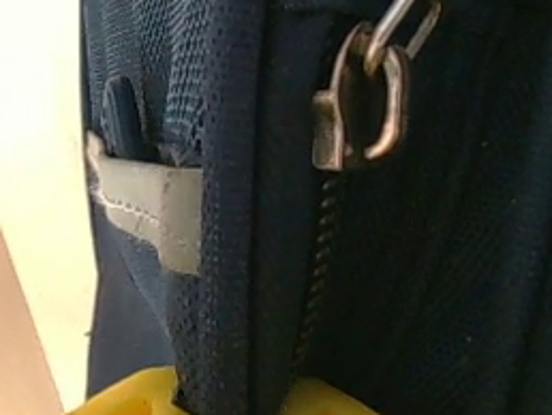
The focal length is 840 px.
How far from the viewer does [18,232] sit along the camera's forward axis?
676 millimetres

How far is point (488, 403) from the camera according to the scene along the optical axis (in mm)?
92

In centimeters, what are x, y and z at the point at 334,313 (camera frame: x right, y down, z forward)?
(0.6, 1.1, 9.2)

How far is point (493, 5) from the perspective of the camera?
82mm

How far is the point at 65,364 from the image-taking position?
692 mm

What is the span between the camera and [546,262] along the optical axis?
87 millimetres

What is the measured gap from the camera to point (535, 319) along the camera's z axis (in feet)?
0.295

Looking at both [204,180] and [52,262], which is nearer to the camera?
[204,180]

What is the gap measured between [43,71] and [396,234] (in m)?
0.494

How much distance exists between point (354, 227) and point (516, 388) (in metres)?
0.025

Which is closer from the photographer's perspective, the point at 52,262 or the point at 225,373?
the point at 225,373

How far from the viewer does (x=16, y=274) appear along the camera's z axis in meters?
0.770

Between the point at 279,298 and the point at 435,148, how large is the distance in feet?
0.076

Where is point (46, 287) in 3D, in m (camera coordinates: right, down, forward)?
(-0.184, 0.063, 0.670)

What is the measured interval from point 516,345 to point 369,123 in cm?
3.0

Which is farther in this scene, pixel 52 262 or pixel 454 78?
pixel 52 262

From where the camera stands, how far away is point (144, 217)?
0.290 ft

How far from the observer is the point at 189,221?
8.0 centimetres

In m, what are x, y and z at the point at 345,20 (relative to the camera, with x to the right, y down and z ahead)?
(0.006, -0.017, 0.074)

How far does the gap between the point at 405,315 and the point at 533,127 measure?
0.97 inches

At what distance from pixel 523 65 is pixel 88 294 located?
21.82 inches
